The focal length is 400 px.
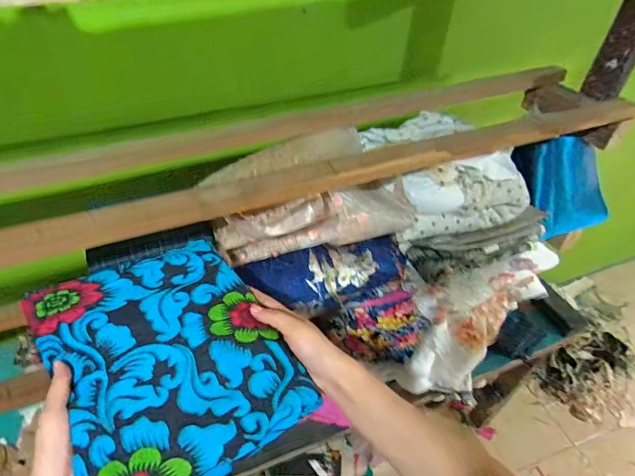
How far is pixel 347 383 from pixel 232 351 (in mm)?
119

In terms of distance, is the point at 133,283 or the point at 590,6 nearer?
the point at 133,283

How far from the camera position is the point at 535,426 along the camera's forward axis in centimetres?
130.3

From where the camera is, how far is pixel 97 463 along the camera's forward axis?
1.013 feet

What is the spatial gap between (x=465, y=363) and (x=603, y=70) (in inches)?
22.67

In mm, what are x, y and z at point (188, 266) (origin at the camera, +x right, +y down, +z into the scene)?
(-149, 34, 455)

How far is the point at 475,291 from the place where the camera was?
0.640 meters

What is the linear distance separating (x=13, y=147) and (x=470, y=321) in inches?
35.07

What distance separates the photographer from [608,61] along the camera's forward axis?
2.460 ft

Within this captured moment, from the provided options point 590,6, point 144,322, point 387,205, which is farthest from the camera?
point 590,6

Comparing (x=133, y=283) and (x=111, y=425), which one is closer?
(x=111, y=425)

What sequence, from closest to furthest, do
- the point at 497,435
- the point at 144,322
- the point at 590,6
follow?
the point at 144,322 < the point at 590,6 < the point at 497,435

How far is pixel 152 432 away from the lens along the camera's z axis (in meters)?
0.324

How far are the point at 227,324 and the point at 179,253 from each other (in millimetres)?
121

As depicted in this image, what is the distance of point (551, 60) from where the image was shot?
0.883 m

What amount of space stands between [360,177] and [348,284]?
0.152 m

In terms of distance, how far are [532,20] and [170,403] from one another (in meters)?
0.996

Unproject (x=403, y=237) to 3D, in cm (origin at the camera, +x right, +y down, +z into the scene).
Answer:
(13.1, 0.2, 62.9)

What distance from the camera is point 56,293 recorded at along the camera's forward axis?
0.416 metres

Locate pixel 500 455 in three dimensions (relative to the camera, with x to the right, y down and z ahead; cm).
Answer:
(59.2, 71.2, 128.8)

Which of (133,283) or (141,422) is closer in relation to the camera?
(141,422)

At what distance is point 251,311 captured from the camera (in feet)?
1.363

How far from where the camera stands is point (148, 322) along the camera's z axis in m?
0.393
